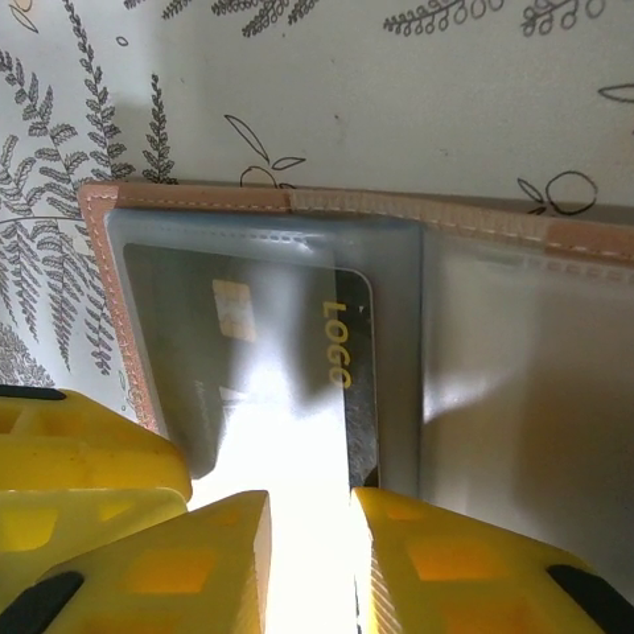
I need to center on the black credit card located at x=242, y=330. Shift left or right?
Left

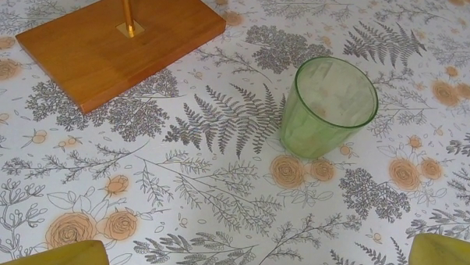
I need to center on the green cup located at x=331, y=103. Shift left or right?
Right

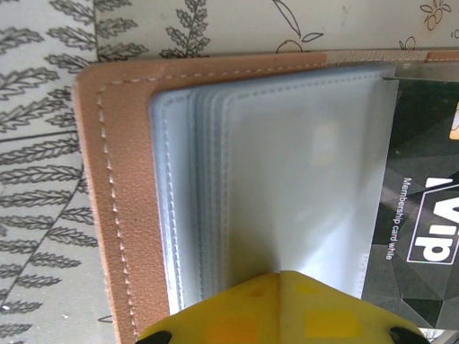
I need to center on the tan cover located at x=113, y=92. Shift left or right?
Left

